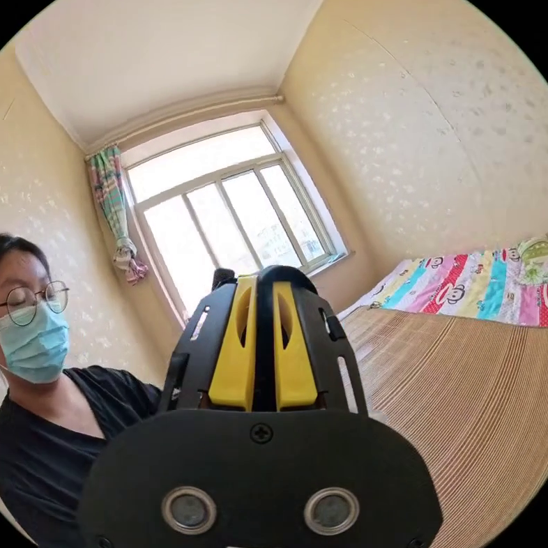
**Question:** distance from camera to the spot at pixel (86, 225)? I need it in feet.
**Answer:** The camera is 3.6 ft from the spot at pixel (86, 225).

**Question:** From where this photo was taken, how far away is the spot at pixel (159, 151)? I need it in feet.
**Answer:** Maybe 5.7 ft.

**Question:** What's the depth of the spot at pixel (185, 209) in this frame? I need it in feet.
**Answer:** 6.0 ft.

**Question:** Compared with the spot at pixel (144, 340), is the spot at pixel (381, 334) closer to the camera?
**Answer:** Yes

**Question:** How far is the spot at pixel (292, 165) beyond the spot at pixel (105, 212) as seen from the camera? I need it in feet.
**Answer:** My estimate is 3.0 ft.

